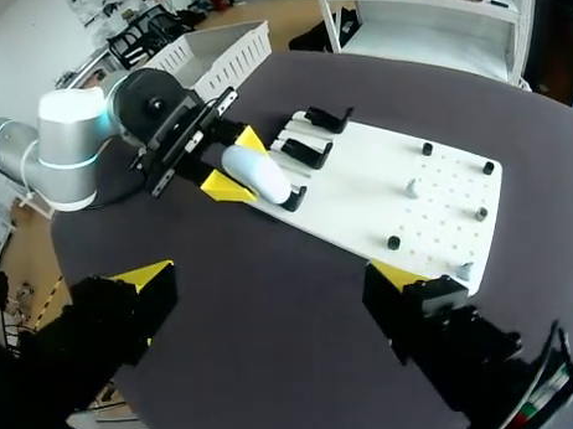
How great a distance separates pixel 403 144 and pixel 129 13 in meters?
4.707

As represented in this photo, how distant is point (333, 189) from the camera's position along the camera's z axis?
0.959 feet

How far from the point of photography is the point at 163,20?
198.7cm

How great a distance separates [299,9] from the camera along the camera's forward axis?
7.662ft

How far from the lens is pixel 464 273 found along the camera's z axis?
0.199m

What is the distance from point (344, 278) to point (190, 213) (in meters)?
0.225

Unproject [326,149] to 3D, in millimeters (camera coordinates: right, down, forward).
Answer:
(44, -70, 276)

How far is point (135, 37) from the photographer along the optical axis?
7.673 feet

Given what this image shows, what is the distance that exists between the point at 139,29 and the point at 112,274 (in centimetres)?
338.9

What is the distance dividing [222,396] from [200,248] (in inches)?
7.30

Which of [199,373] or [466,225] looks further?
[199,373]

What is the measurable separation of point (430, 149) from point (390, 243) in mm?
122

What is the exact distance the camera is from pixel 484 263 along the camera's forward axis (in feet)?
0.651

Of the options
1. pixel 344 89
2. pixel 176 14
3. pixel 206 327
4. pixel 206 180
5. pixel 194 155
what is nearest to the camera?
pixel 206 180

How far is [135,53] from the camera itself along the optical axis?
2.134 m

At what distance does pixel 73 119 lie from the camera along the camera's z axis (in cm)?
24.8

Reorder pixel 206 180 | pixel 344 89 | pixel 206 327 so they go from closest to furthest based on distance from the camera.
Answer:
pixel 206 180, pixel 206 327, pixel 344 89

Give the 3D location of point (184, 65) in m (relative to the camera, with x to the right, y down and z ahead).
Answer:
(-0.304, -0.434, 0.640)

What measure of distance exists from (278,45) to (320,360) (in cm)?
242.2

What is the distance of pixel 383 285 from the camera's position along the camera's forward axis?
0.303ft

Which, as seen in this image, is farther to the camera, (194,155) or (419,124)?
(419,124)

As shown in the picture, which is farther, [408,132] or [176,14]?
[176,14]

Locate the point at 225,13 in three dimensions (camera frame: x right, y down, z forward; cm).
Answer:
(-96.4, -313.9, 314.8)
